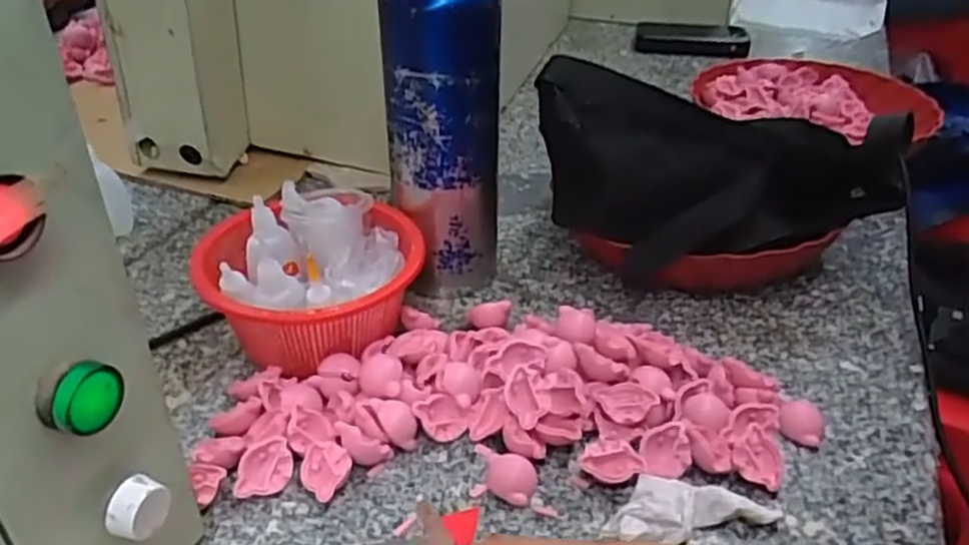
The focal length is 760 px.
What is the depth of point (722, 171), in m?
0.526
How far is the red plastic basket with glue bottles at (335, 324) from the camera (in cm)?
52.2
